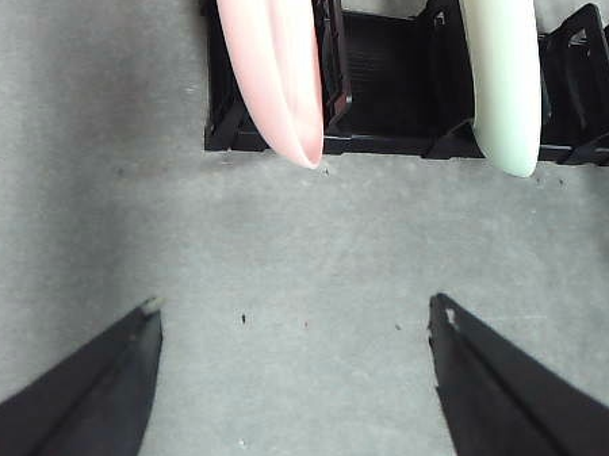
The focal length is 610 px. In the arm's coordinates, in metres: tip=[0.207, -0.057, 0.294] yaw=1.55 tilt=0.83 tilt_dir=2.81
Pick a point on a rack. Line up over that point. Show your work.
Rack: at (394, 92)
Spot straight below the gripper: (149, 402)
Gap right in the image: about 0.161 m
Gap up in the image: about 0.224 m
Image right, in the arm's axes = (cos(yaw), sin(yaw)) = (cos(1.55), sin(1.55)) = (0.021, 1.000)
Image up, in the arm's axes = (-sin(yaw), cos(yaw)) = (-1.000, 0.021)
Move = gap right * image right + gap up * image up = 0.161 * (0.021, 1.000) + 0.224 * (-1.000, 0.021) = (-0.221, 0.166) m
Goal = tip + move = (0.207, -0.057) + (-0.221, 0.166) = (-0.014, 0.109) m
Length of the move = sqrt((-0.221)^2 + 0.166^2) = 0.276 m
Lined up to begin with (within 0.02 m)? 0.276 >= 0.02, so no
